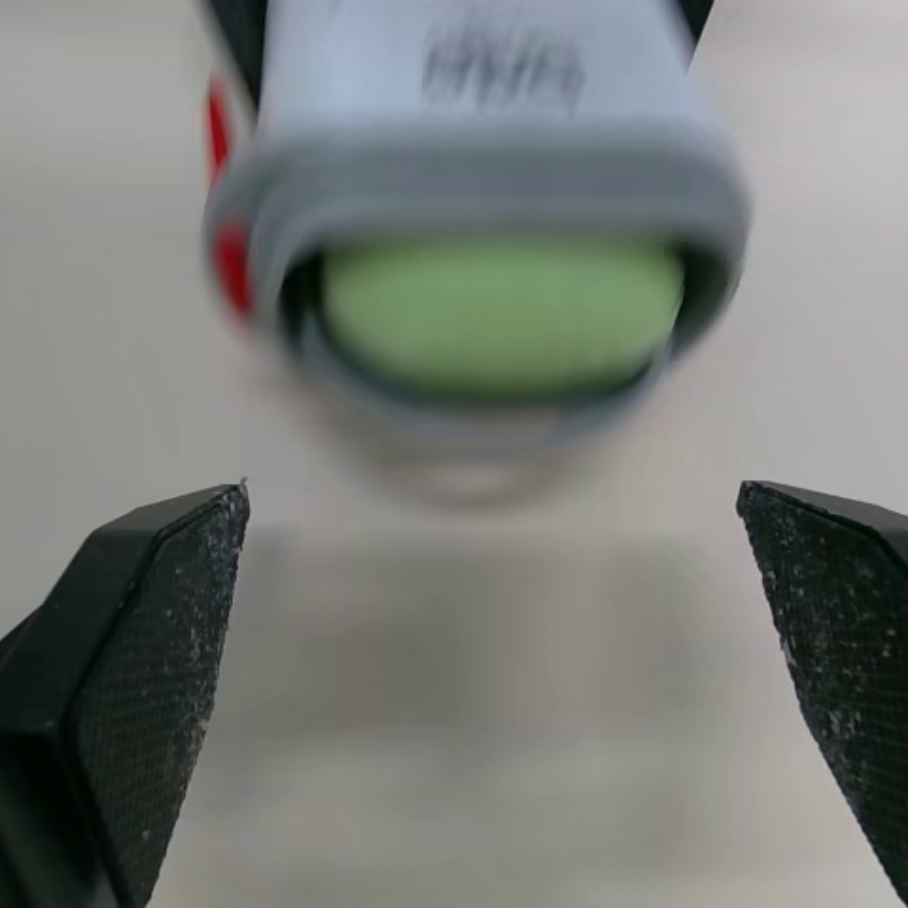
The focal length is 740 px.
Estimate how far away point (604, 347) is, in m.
0.097
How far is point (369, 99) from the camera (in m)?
0.092
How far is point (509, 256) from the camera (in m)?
0.091
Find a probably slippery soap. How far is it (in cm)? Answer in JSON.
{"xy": [483, 314], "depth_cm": 9.4}
